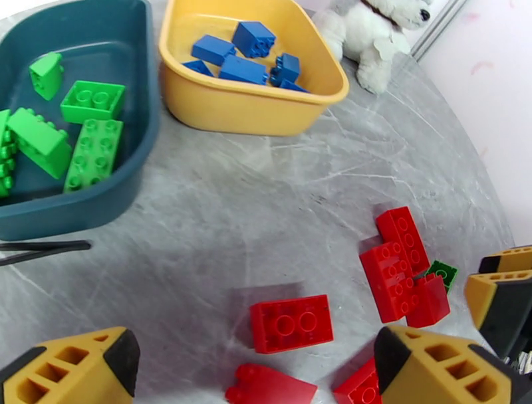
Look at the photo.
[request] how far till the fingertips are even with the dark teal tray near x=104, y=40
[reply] approximately 22.7 centimetres
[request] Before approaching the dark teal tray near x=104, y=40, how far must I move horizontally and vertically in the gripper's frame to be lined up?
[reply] left: 17.1 centimetres / up: 14.5 centimetres
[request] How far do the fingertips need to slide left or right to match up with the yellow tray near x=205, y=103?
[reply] left: 3.9 centimetres
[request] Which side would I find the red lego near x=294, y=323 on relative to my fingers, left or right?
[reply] right
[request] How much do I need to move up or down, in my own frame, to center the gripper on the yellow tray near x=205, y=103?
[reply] up: 6.5 centimetres
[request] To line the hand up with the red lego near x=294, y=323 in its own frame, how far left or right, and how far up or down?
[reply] right: 2.0 centimetres / down: 5.2 centimetres
